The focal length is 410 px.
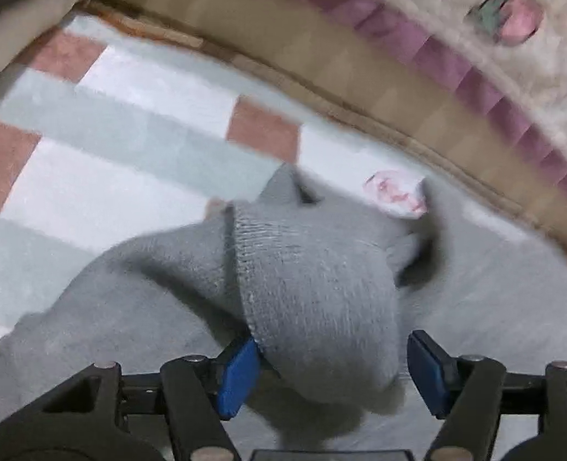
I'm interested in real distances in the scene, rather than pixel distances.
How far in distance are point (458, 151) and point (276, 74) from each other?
0.254 metres

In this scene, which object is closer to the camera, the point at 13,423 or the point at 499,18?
the point at 13,423

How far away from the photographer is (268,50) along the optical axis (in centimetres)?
41.3

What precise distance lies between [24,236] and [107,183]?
0.231 feet

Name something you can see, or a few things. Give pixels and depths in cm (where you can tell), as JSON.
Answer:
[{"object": "grey sweater", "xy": [325, 283]}, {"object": "cream quilt", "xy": [544, 31], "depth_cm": 33.6}, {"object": "checked blanket", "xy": [117, 135], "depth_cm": 28.8}]

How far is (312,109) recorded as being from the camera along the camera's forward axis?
42.7 cm

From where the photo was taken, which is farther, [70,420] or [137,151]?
[137,151]

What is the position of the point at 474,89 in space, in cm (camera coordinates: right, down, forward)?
(21.2, -16.3, 40.9)

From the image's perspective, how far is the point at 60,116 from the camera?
270 mm

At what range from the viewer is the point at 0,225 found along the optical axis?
209 mm

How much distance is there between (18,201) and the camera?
223mm

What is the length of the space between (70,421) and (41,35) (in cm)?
36.5

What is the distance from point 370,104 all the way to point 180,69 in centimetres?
22.2

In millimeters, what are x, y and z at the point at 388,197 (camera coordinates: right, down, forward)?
(106, -34, 408)

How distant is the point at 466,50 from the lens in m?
0.375

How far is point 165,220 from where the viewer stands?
0.270 meters

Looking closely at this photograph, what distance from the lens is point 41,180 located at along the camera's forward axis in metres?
0.239

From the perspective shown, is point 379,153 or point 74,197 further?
point 379,153
